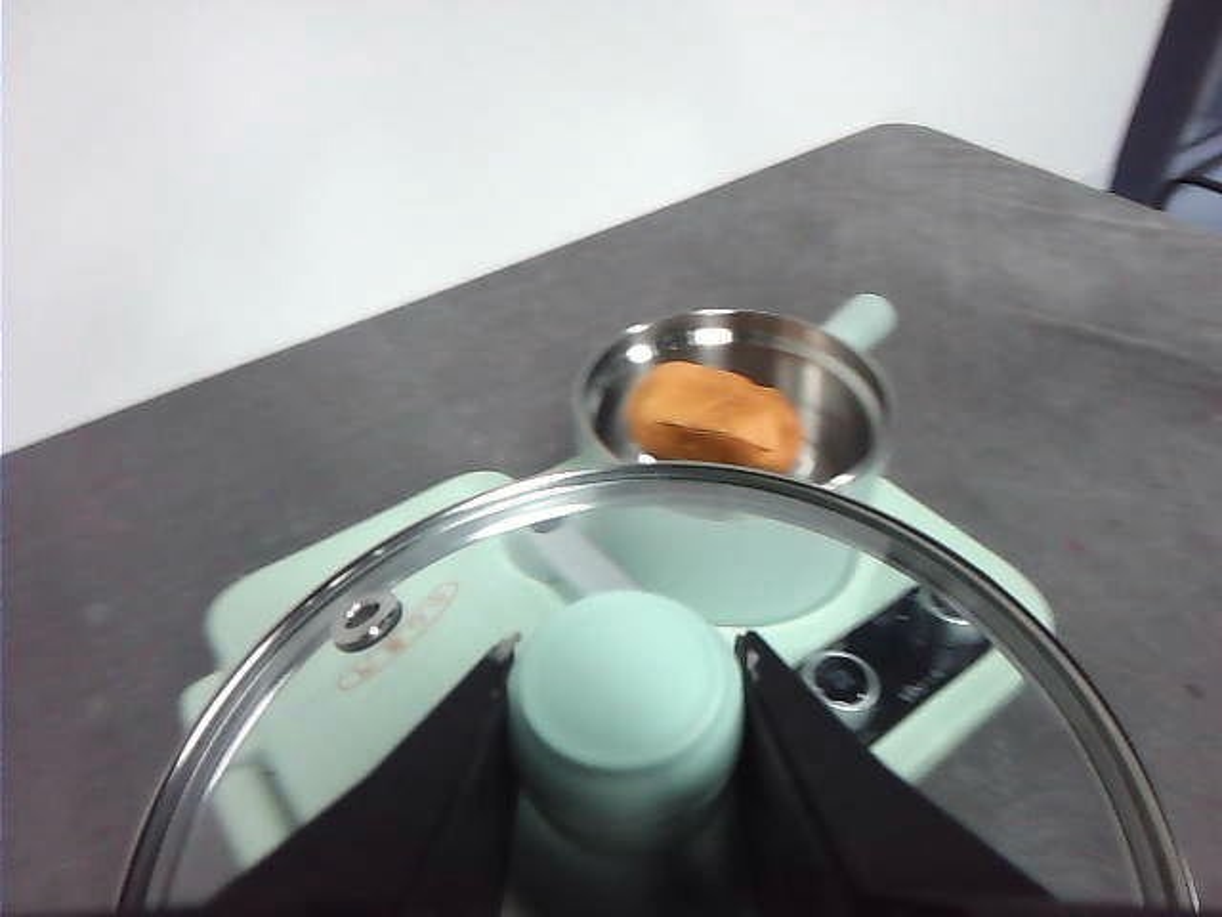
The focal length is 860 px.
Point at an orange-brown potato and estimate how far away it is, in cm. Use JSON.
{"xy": [694, 411], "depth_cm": 43.4}
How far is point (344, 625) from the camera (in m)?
0.180
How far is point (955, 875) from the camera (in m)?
0.069
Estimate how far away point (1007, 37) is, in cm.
111.4
